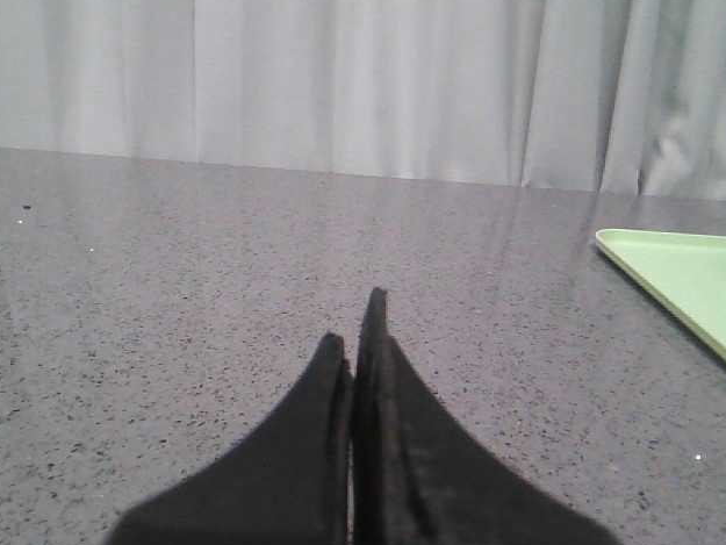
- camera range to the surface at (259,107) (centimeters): 72.4
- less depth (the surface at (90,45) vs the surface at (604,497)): surface at (604,497)
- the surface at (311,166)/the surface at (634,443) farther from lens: surface at (311,166)
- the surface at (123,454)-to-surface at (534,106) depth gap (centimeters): 48.5
